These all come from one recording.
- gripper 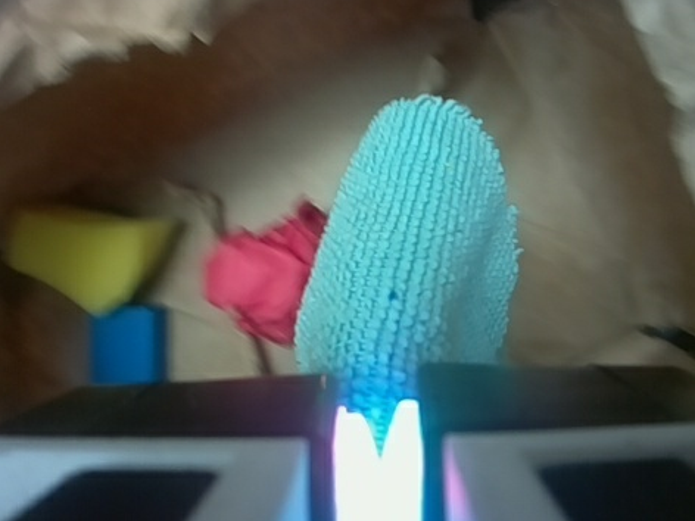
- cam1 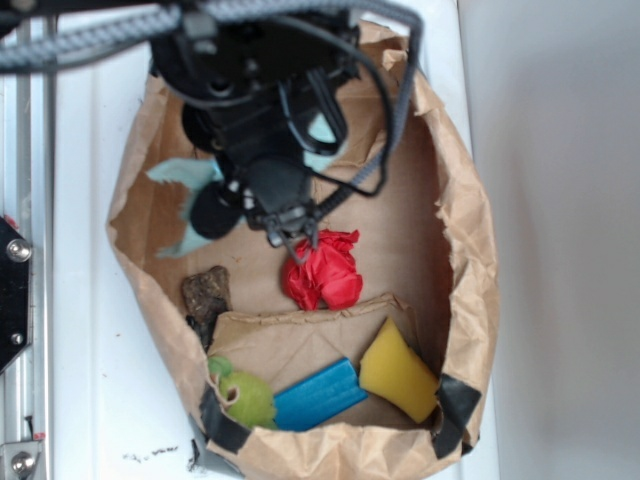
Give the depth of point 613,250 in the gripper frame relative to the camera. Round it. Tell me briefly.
Roughly 21 centimeters.

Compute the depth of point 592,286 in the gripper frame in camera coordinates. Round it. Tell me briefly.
Roughly 21 centimeters from the viewpoint.

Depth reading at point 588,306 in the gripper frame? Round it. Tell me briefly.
It's 21 centimeters away.

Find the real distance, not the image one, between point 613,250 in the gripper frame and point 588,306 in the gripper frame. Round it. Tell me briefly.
I get 3 centimeters.

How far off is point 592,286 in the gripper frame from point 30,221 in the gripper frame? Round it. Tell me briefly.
I'd say 25 centimeters.

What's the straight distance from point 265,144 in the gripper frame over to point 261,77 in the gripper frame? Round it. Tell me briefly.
About 3 centimeters apart.

